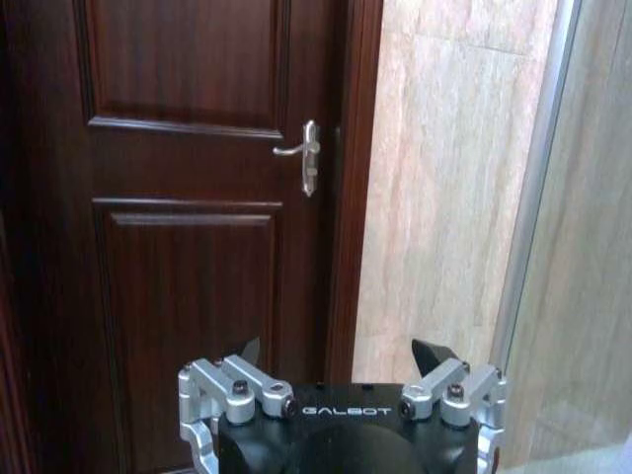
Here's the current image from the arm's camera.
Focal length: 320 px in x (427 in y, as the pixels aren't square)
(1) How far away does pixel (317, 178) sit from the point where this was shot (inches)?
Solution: About 34.1 inches
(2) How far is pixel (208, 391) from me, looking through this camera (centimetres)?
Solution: About 14.4 centimetres
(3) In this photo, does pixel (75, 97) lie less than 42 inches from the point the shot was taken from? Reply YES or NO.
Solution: YES
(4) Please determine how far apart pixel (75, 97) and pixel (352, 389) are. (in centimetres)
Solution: About 83.2 centimetres
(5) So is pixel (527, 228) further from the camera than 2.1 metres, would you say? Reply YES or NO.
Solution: NO
